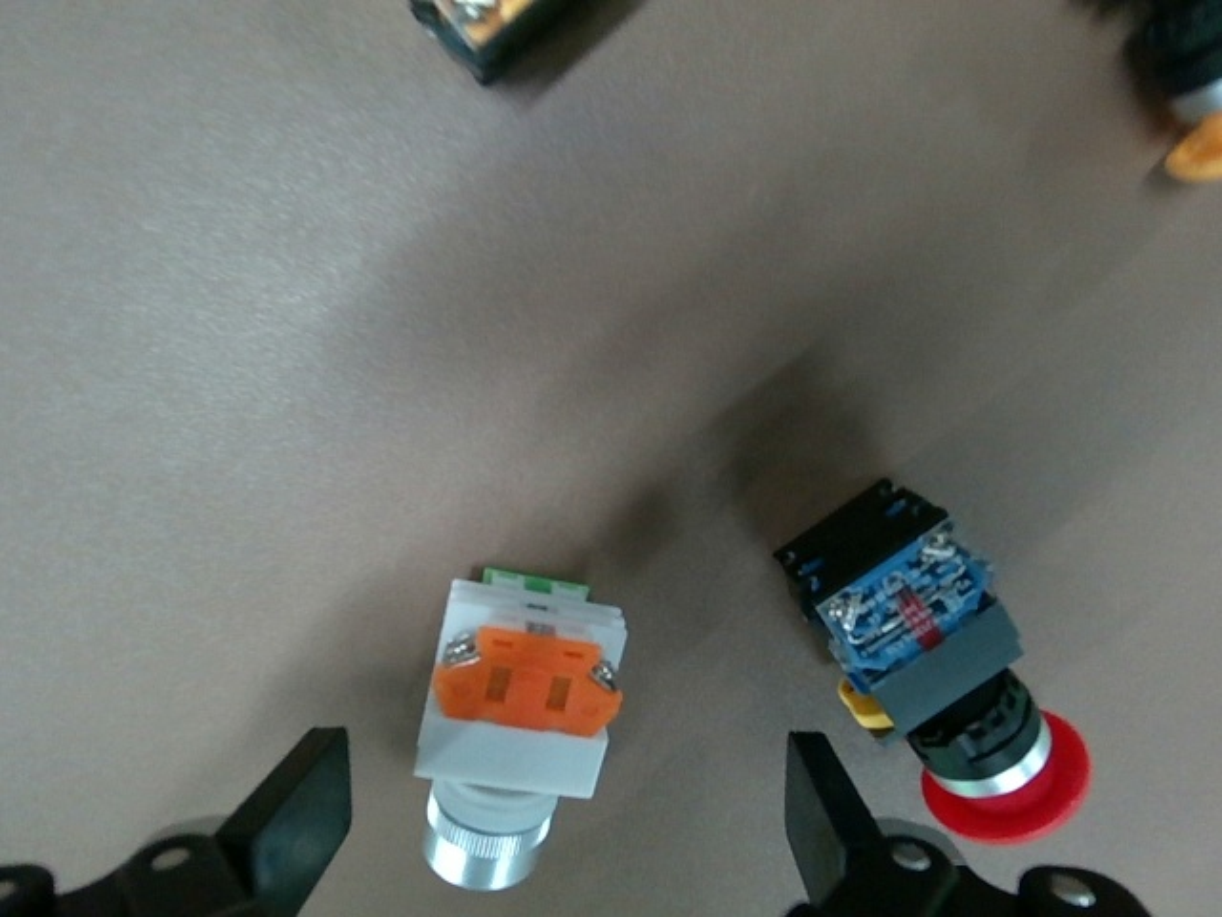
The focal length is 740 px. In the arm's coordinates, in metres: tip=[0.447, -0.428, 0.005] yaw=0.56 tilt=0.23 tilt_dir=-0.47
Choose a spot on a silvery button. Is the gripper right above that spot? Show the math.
Silvery button: at (520, 717)
Going straight down, the gripper lands at: (570, 746)
Offset right in the picture: about -0.010 m
Offset up in the picture: about 0.017 m
Picture right, in the arm's axes = (cos(yaw), sin(yaw)) = (cos(0.56), sin(0.56)) = (0.847, 0.531)
Picture up, in the arm's axes = (-sin(yaw), cos(yaw)) = (-0.531, 0.847)
Move = offset right * picture right + offset up * picture up = -0.010 * (0.847, 0.531) + 0.017 * (-0.531, 0.847) = (-0.017, 0.009) m
Target = tip + move = (0.447, -0.428) + (-0.017, 0.009) = (0.430, -0.419) m
Length of the move = sqrt((-0.017)^2 + 0.009^2) = 0.019 m
Lined up (within 0.02 m)? 0.019 < 0.02, so yes
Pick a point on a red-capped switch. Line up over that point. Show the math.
Red-capped switch: at (946, 669)
Going straight down, the gripper lands at: (570, 746)
Offset right in the picture: about 0.079 m
Offset up in the picture: about 0.020 m
Picture right, in the arm's axes = (cos(yaw), sin(yaw)) = (cos(0.56), sin(0.56)) = (0.847, 0.531)
Picture up, in the arm's axes = (-sin(yaw), cos(yaw)) = (-0.531, 0.847)
Move = offset right * picture right + offset up * picture up = 0.079 * (0.847, 0.531) + 0.020 * (-0.531, 0.847) = (0.056, 0.059) m
Target = tip + move = (0.447, -0.428) + (0.056, 0.059) = (0.503, -0.369) m
Length of the move = sqrt(0.056^2 + 0.059^2) = 0.081 m
Lined up before moving (within 0.02 m)? 0.081 >= 0.02, so no
